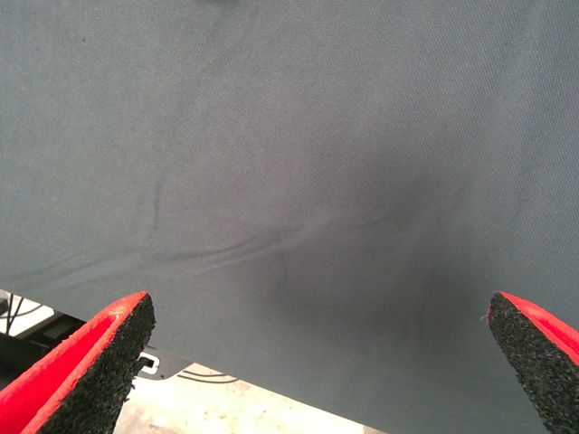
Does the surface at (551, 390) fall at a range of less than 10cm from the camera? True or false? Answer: True
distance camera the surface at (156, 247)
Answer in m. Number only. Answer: 0.195
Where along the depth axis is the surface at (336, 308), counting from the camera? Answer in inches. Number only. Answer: 8.0
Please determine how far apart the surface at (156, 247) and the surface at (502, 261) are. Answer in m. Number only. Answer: 0.190
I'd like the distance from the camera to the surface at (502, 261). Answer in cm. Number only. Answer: 18.8
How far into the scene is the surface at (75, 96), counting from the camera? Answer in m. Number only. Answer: 0.170
